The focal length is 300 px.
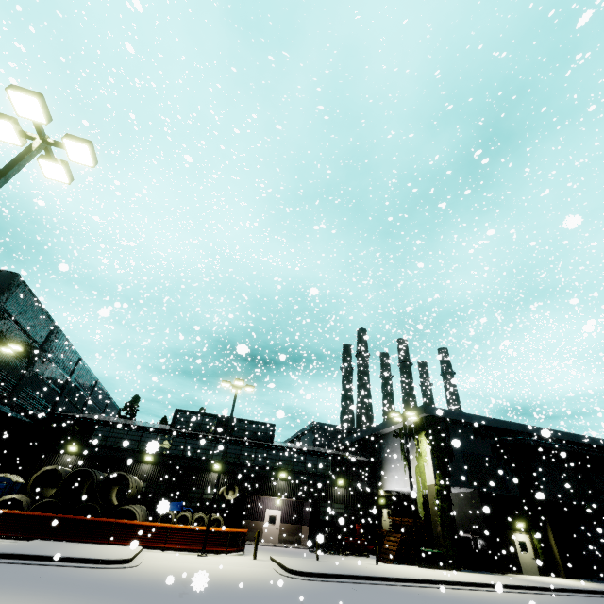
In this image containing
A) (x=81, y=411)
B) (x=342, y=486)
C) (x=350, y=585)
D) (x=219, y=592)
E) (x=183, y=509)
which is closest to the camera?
(x=219, y=592)

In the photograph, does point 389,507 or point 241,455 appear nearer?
point 241,455

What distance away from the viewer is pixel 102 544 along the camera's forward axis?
16.5 metres

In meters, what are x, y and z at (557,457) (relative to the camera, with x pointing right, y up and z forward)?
(23.71, -14.42, 28.05)

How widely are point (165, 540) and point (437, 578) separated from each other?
15321 millimetres

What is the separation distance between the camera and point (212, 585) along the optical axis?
11469mm

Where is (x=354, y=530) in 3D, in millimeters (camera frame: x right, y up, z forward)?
(4862, -21242, 28031)

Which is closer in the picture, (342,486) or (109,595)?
(109,595)

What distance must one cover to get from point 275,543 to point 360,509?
854cm

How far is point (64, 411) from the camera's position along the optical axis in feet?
113

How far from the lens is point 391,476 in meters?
29.1

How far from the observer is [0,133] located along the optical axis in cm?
791

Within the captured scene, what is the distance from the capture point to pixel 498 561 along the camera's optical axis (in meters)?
21.3

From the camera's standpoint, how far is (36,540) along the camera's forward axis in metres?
15.7

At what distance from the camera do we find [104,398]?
4559 centimetres

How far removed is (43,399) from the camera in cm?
2978

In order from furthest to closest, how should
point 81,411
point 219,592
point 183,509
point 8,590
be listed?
point 81,411
point 183,509
point 219,592
point 8,590

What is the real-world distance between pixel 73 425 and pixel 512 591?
33.0 metres

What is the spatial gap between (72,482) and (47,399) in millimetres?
14917

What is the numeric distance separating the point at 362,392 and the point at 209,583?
23.4 metres

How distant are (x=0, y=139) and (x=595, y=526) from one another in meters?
44.2

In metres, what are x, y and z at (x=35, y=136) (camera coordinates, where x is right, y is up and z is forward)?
(-7.03, 4.37, 7.97)
